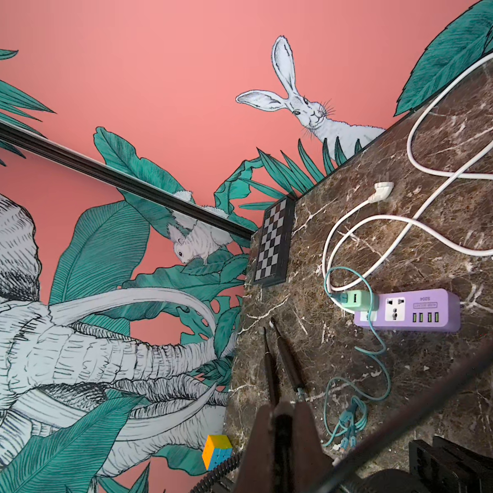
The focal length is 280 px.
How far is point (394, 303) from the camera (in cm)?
43.2
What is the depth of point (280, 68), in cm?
55.6
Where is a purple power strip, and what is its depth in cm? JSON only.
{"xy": [428, 309], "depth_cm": 38.6}
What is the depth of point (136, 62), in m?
0.575
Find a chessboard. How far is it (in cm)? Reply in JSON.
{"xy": [278, 215], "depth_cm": 84.0}
